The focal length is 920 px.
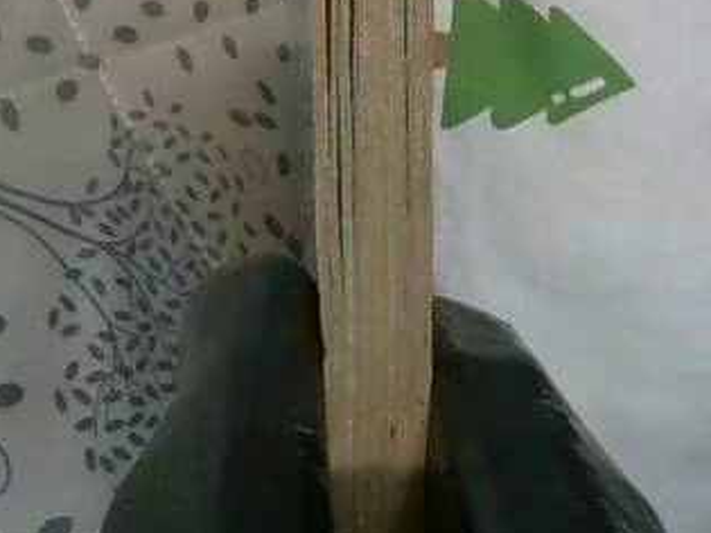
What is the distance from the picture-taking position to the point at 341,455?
0.069 m

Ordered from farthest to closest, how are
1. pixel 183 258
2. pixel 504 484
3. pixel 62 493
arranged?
pixel 183 258, pixel 62 493, pixel 504 484

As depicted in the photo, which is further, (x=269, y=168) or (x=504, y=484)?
(x=269, y=168)

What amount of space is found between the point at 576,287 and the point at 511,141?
0.122ft

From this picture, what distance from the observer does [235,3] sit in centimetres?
27.8

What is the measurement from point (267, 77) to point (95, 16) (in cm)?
6.2

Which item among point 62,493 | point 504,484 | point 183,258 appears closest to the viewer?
point 504,484

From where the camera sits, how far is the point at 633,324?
0.208 meters

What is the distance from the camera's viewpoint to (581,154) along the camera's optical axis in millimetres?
213

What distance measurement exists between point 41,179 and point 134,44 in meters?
0.054

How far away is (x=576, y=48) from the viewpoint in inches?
8.64

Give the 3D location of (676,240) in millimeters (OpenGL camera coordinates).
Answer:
(72, 6, -212)

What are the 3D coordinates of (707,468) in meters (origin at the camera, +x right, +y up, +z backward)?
(0.080, -0.046, -0.215)

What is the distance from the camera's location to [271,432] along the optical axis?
65mm

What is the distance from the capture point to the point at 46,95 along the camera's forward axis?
216 millimetres

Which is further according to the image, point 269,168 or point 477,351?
point 269,168

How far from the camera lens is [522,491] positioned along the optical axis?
6.3cm

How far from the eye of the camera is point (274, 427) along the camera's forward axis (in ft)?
0.214

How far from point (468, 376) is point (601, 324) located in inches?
5.62

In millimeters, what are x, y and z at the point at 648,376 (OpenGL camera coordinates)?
(65, -24, -209)

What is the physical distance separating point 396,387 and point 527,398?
10 mm

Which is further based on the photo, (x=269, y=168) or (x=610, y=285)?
(x=269, y=168)
